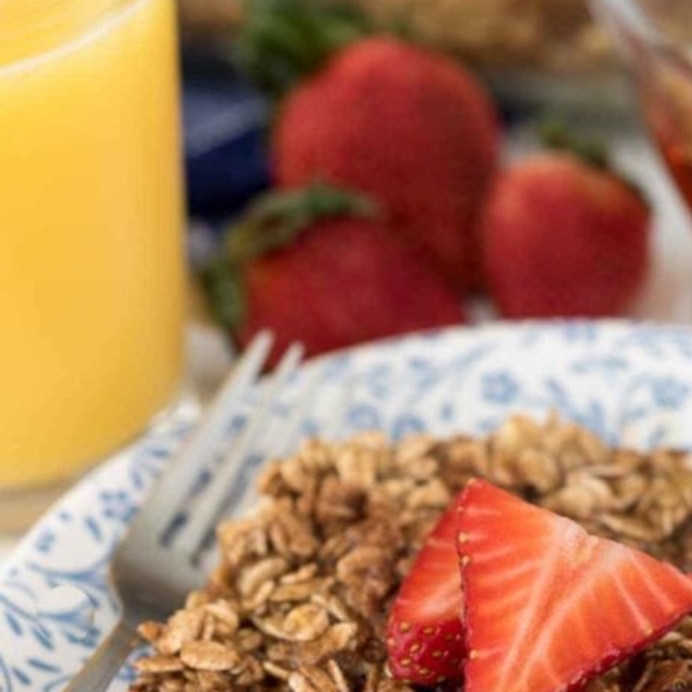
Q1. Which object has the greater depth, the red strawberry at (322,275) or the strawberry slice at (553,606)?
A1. The red strawberry.

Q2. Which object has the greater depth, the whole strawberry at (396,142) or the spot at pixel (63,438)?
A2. The whole strawberry at (396,142).

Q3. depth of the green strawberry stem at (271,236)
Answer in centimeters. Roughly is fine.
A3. 51 centimetres.

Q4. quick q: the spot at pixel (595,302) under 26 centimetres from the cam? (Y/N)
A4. N.

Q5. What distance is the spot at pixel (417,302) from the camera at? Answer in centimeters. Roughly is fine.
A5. 52 centimetres.

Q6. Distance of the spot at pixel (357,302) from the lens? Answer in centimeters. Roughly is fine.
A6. 51 centimetres.

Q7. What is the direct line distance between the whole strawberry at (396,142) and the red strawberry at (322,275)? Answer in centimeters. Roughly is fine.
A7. 4 centimetres.

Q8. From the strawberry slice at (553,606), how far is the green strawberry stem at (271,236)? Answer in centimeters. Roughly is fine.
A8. 16 centimetres.

